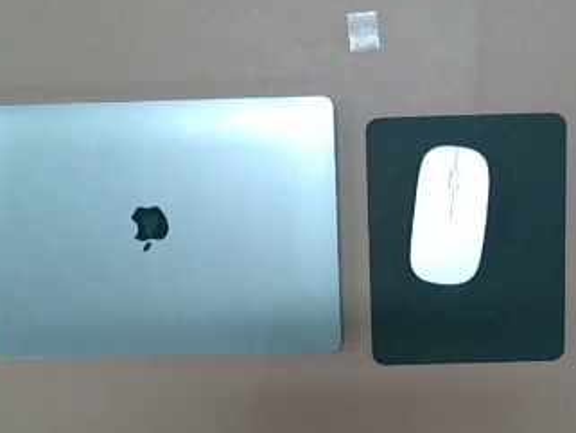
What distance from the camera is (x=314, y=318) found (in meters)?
0.576

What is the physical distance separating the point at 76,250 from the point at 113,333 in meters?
0.075

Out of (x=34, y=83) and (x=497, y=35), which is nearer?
(x=497, y=35)

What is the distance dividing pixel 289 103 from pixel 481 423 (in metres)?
0.313

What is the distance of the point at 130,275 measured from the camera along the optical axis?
1.941 ft

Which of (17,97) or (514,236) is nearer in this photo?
(514,236)

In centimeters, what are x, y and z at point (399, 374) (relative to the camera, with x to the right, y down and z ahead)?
(9.5, 13.5, 58.1)

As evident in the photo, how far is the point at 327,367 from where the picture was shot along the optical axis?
1.929 feet

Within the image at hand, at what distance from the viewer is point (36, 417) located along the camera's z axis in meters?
0.625

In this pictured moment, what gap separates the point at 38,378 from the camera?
621 mm

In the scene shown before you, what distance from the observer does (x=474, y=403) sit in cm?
57.5

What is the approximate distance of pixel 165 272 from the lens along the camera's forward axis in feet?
1.927

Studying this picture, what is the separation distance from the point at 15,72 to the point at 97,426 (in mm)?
306

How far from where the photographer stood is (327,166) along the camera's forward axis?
0.563 m

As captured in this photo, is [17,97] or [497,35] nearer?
[497,35]

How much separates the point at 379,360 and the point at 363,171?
0.160 meters

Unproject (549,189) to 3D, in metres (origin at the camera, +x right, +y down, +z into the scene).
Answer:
(0.214, -0.022, 0.550)

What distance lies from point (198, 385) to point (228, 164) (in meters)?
0.192

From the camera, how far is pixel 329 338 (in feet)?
1.888

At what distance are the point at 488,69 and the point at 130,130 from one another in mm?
293

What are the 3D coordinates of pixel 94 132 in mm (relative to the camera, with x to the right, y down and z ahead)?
(-155, -67, 584)
